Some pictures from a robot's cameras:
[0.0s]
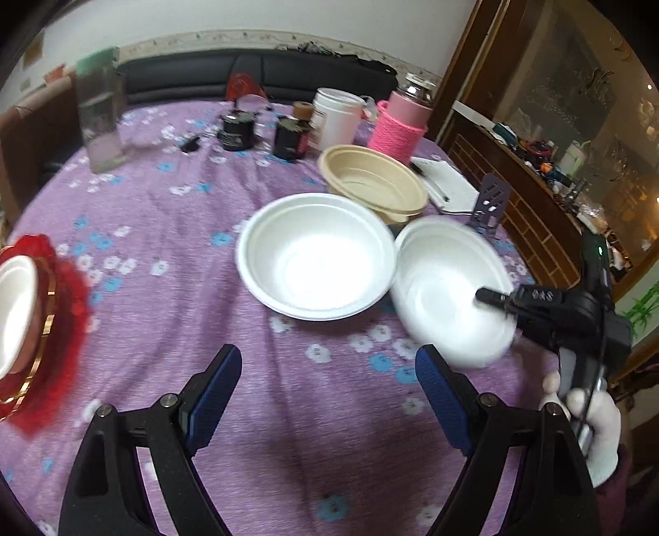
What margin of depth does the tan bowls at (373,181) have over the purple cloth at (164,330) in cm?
19.2 cm
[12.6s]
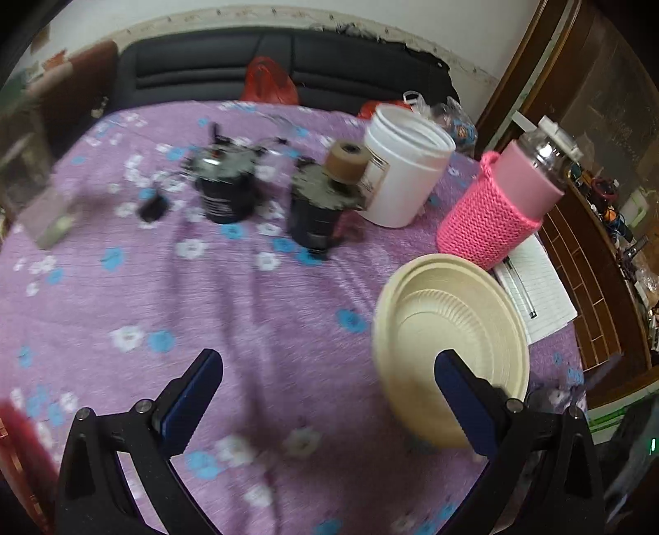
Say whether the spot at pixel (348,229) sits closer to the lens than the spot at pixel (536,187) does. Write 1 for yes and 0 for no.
0
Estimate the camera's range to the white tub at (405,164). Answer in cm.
19.3 cm
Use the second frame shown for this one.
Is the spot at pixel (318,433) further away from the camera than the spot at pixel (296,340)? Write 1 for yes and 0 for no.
0
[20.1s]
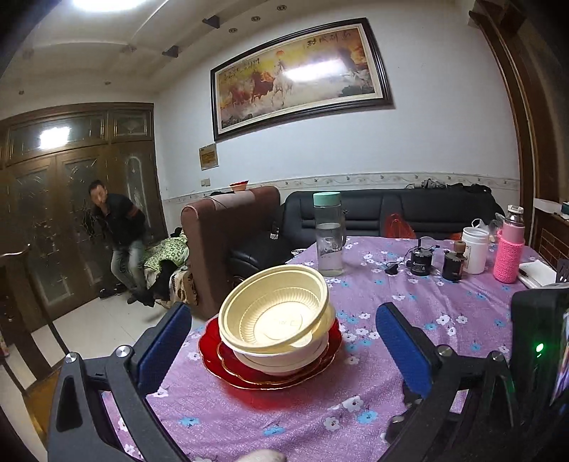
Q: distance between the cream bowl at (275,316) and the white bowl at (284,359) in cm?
8.7 cm
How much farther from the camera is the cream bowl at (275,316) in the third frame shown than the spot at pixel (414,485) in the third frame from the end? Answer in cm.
15.7 cm
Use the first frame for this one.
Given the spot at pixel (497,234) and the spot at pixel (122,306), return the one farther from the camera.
The spot at pixel (497,234)
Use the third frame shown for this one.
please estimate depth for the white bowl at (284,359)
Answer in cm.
22.1 cm
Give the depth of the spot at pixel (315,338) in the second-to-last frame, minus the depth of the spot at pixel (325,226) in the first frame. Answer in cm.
-7.4 cm
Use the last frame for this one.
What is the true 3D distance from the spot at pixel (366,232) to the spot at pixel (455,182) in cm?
92.0 cm
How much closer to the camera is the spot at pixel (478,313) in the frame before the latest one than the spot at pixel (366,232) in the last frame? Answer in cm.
132.3 cm
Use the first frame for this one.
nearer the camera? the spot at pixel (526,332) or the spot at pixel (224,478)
The spot at pixel (224,478)
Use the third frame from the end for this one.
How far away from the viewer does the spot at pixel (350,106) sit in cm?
34.4 cm
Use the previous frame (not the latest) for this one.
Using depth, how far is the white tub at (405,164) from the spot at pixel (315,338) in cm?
16.0 cm
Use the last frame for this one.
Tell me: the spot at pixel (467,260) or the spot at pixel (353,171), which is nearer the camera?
The spot at pixel (467,260)
